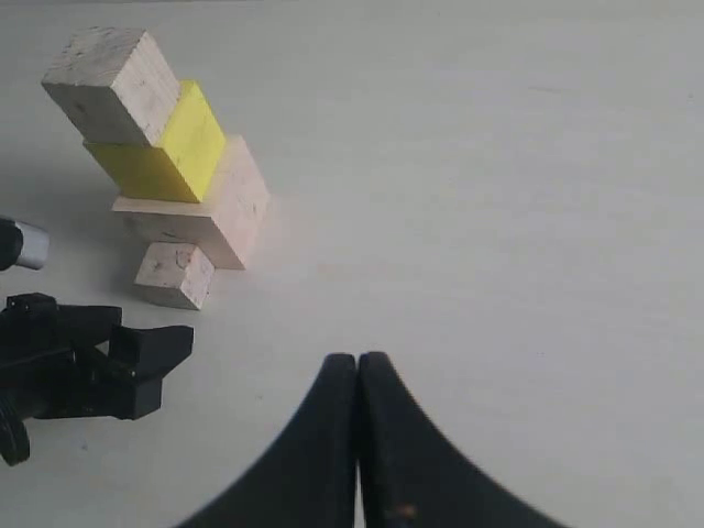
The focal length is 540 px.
Q: From this vantage point, how far off is point (253, 376)?
A: around 0.399 meters
Q: From this vantage point, how far off is point (583, 197)?
A: around 0.427 meters
Q: From this vantage point, how far off is point (37, 327)?
A: around 0.308 meters
